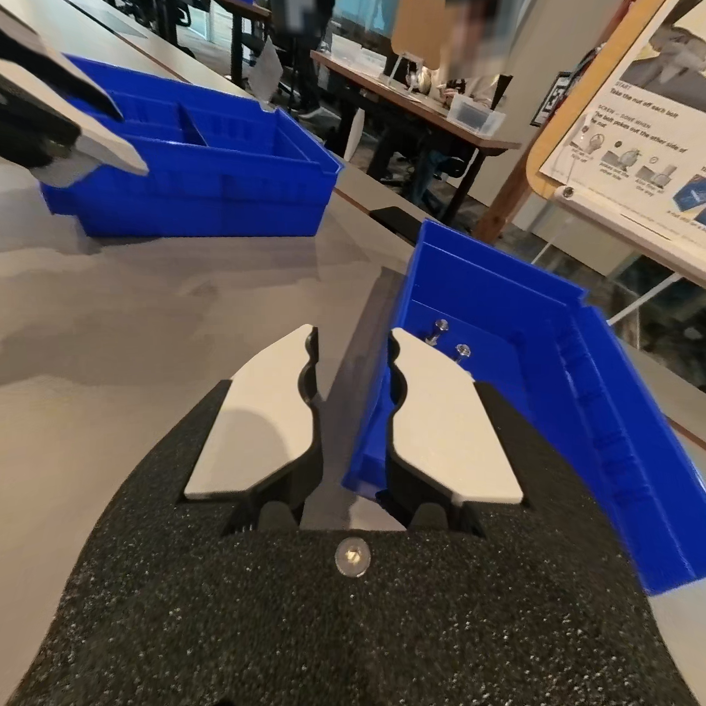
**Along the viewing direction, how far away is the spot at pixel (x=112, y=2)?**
Roughly 309.1 centimetres

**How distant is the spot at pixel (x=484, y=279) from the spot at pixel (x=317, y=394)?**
Roughly 25.5 centimetres

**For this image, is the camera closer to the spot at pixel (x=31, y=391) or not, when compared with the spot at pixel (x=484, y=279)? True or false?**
True

